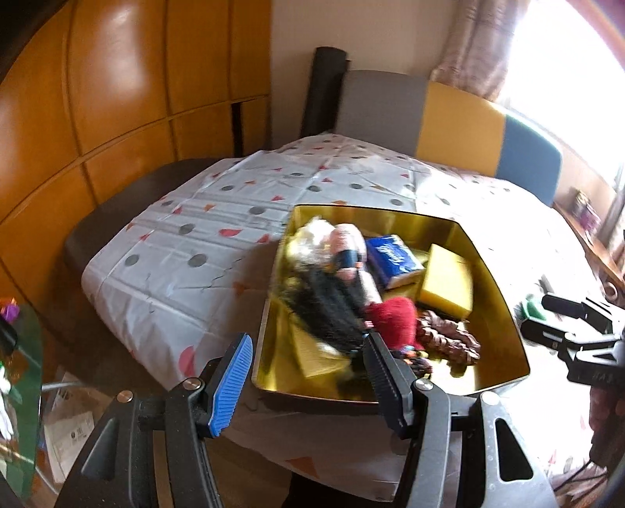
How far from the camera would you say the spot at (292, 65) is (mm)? Around 1008mm
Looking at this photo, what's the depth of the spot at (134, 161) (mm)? Around 599mm
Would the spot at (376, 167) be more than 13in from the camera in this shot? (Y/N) Y
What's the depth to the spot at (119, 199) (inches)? Around 20.6in
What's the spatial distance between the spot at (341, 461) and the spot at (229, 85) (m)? Around 1.322m
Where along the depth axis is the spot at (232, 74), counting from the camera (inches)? Around 32.2in
